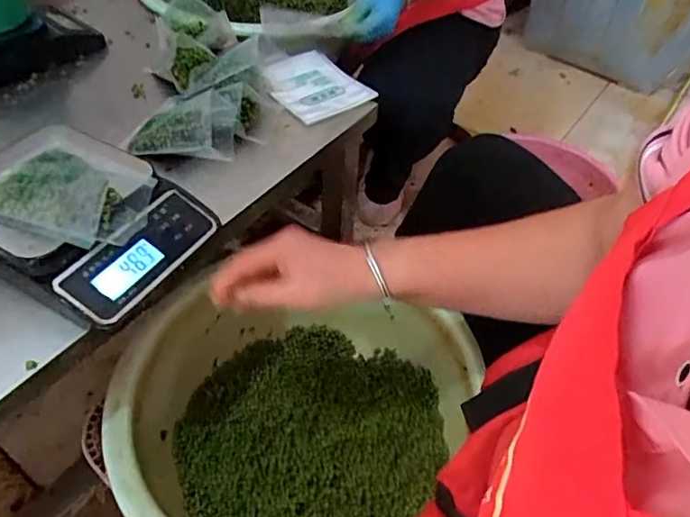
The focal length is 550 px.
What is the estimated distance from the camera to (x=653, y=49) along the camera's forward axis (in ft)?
5.135

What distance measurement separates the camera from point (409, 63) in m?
0.988

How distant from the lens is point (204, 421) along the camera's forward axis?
2.089 feet

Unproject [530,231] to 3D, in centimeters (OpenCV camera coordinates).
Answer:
(15.2, -2.2, 44.2)

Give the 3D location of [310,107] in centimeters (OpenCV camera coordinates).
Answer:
(-4.3, -19.2, 69.9)

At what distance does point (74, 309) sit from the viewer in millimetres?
452

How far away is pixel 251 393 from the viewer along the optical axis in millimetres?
659

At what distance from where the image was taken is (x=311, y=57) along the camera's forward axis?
763 mm

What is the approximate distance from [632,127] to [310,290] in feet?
5.063

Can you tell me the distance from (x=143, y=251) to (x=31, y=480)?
556 mm

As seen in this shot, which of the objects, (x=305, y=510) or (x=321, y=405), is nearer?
(x=305, y=510)

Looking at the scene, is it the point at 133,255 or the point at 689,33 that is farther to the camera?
the point at 689,33

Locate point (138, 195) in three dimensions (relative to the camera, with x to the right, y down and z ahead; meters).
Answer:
(-0.182, -0.055, 0.491)

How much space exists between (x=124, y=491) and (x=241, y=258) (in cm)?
24.4

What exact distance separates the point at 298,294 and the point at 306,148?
259 millimetres

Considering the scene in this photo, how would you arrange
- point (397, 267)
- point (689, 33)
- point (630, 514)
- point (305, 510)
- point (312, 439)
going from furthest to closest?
point (689, 33) > point (312, 439) > point (305, 510) > point (397, 267) > point (630, 514)

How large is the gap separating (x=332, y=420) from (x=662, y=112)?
154.9cm

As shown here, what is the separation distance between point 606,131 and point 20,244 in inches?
62.76

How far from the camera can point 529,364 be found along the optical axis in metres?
0.488

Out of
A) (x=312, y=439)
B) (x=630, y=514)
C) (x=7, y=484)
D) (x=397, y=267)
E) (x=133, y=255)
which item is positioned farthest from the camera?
(x=7, y=484)

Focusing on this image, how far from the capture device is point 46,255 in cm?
44.5

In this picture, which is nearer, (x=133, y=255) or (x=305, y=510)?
(x=133, y=255)

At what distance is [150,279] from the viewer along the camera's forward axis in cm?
47.9
